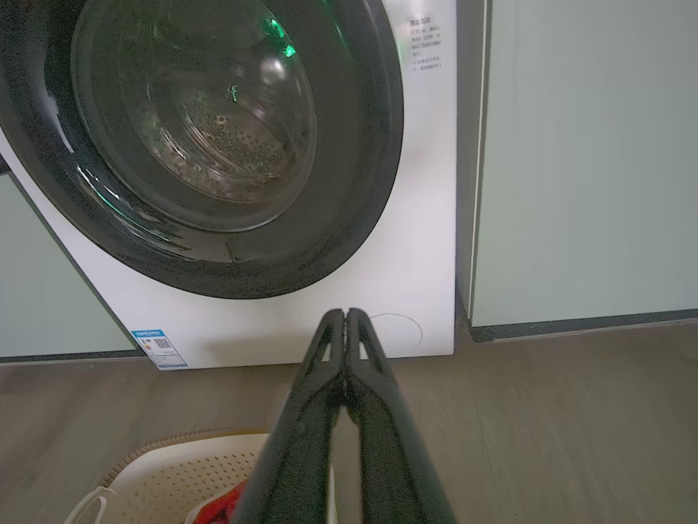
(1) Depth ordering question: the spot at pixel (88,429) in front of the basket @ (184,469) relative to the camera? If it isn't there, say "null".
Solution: nope
